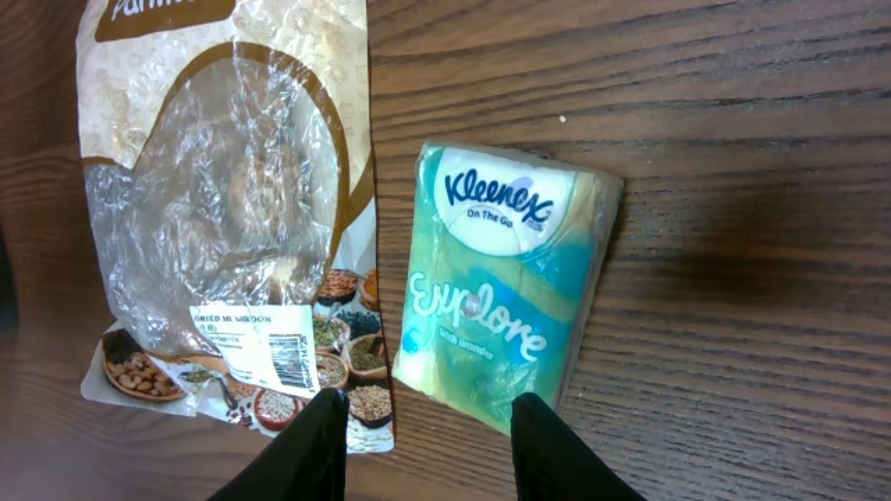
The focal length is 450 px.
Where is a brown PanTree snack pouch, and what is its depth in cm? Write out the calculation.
Location: (224, 81)
Opposite edges: (93, 228), (375, 223)
Size in the image = √((375 - 93)² + (228 - 223)²) = 282 px
True size ≈ 11.4 cm
Depth = focal length × true size / size in the image = 450 × 11.4 / 282 = 18.2 cm
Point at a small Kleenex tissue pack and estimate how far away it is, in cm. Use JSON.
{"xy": [515, 213], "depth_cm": 11.1}
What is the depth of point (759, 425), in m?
0.117
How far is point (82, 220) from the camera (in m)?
0.297
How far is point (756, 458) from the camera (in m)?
0.118
